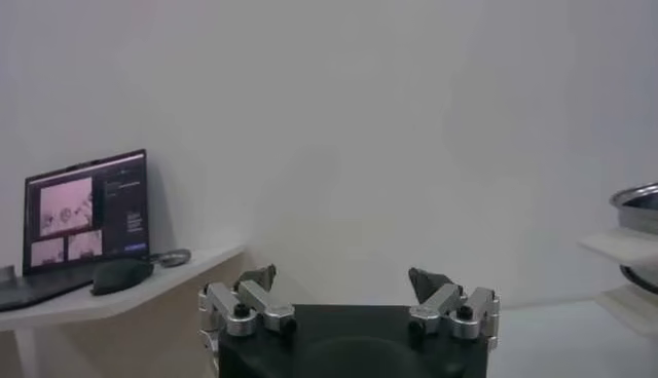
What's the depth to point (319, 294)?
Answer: I'd say 28.3 inches.
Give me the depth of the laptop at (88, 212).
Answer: 30.9 inches from the camera.
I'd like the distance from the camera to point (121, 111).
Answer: Point (121, 111) sits about 31.9 inches away.
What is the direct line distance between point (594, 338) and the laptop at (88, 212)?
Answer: Looks like 39.8 inches.
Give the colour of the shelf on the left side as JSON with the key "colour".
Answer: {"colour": "white"}
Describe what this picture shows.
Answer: A robot gripper with black and silver parts faces a plain pale wall, with an open laptop and a dark mouse-like object on a white shelf to the left and part of a metallic round item on a white surface to the right.
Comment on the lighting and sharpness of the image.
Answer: The image is dimly lit and slightly soft.
